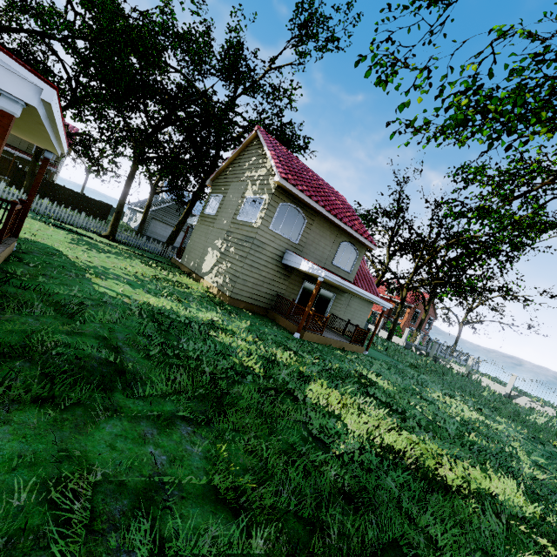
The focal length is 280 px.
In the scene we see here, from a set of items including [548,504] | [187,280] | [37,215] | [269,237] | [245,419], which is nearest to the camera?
[245,419]

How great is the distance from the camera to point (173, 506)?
2.21 metres

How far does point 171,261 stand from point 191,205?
21.9 feet

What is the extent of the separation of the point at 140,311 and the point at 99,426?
14.8ft

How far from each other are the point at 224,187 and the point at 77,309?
1402cm

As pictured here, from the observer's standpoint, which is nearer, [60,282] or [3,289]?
[3,289]

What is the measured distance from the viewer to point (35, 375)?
10.7 ft

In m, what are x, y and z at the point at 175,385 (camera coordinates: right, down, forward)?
(-1.60, 1.66, 4.33)

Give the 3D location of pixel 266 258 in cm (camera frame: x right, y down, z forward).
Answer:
(-58, -97, 1379)

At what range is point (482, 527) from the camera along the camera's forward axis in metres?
3.72

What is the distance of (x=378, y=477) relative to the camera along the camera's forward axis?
3.91 meters

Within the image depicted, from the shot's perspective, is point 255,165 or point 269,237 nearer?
point 269,237

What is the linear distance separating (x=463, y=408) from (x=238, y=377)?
36.1 feet

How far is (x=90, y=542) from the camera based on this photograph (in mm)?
1826

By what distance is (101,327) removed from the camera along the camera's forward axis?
522 cm

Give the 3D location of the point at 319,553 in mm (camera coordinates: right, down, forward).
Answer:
(366, 2442, 2469)

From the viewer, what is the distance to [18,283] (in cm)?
564

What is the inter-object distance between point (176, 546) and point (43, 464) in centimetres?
129

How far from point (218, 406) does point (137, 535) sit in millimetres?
2226

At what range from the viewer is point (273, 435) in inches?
159

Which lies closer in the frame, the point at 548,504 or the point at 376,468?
the point at 376,468

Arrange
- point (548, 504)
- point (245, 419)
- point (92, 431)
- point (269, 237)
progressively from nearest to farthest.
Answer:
point (92, 431) < point (245, 419) < point (548, 504) < point (269, 237)

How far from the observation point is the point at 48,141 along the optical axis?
567cm
